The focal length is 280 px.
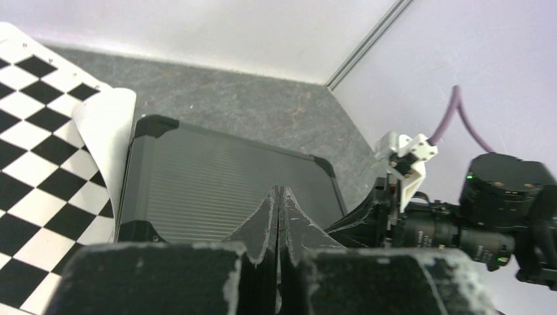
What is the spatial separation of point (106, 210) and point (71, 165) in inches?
3.08

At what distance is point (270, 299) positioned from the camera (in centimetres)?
6.0

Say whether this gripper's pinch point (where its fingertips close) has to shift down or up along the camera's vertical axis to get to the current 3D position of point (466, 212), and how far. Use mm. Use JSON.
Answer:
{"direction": "down", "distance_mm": 38}

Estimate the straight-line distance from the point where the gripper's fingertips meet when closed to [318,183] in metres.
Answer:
0.327

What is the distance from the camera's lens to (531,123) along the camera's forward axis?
2.078ft

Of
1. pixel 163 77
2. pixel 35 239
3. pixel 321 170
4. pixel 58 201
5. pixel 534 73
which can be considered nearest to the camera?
pixel 35 239

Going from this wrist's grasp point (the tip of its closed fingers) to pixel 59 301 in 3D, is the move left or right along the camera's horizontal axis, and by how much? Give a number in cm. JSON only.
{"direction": "left", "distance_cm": 2.2}

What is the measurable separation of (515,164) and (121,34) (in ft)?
2.086

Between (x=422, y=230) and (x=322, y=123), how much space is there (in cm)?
53.0

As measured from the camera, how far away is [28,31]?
0.454 m

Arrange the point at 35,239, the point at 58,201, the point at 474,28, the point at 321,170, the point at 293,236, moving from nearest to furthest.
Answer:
the point at 293,236 → the point at 35,239 → the point at 58,201 → the point at 321,170 → the point at 474,28

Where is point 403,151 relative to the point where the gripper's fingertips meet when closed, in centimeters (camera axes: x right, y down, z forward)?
(12.0, -2.6, 12.9)

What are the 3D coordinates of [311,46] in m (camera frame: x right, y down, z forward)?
(0.082, -0.318, 0.808)

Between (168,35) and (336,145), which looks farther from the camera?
(336,145)

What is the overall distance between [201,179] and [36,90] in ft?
0.933

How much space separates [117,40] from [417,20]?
0.753 m

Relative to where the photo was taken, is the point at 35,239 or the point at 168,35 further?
the point at 168,35

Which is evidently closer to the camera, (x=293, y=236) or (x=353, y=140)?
(x=293, y=236)

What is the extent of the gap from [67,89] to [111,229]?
0.238m

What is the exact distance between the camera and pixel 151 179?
0.311 m

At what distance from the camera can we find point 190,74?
610 mm

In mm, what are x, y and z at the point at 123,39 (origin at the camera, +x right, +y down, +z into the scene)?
(-304, -228, 536)

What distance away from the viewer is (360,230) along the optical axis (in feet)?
1.133

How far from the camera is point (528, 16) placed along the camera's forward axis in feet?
2.049

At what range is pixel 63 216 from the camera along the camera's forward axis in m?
0.329

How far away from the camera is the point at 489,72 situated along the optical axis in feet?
2.237

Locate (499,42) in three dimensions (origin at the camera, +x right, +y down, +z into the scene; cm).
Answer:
(51.1, -27.3, 66.4)
